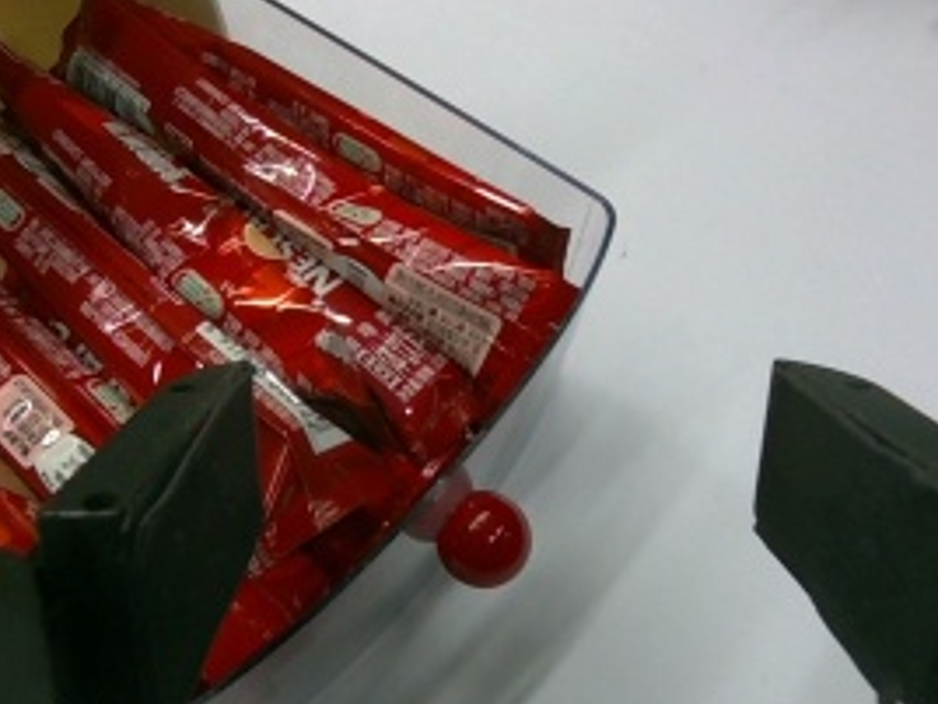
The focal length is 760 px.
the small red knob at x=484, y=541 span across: 0.6 inches
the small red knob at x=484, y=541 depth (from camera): 5.3 inches
